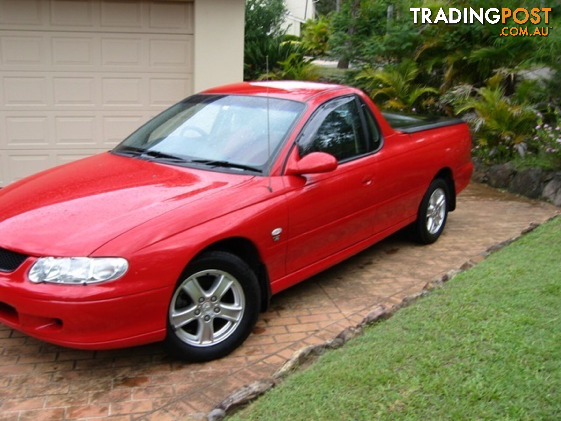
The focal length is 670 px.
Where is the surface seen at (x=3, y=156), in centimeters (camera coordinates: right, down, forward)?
(-384, -75, 926)

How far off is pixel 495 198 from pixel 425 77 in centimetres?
415

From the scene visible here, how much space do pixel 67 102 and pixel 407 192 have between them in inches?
213

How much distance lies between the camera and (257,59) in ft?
49.1

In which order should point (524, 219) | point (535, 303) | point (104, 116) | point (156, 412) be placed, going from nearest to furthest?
point (156, 412) < point (535, 303) < point (524, 219) < point (104, 116)

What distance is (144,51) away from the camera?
376 inches

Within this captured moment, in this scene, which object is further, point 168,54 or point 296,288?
point 168,54

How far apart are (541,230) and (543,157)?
10.3 feet

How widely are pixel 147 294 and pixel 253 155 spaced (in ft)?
4.90

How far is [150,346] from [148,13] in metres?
6.21

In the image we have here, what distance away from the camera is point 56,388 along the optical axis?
396 centimetres

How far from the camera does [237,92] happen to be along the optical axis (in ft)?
18.7

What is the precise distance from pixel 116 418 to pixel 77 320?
1.90 ft

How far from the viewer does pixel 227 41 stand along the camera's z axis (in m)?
9.73

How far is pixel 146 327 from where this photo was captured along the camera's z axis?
390 centimetres

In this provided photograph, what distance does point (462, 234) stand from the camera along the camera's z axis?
7.38 metres

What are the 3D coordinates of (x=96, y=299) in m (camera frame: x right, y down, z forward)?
(-1.02, 0.49, 3.70)

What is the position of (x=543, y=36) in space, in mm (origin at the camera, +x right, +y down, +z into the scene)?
(4199, -2780, 10672)

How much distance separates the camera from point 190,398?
3848 millimetres

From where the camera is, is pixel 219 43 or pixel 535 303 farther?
pixel 219 43

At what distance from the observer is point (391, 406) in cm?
325

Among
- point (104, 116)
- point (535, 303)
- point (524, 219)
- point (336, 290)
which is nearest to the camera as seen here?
point (535, 303)

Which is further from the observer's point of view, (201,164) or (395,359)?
(201,164)
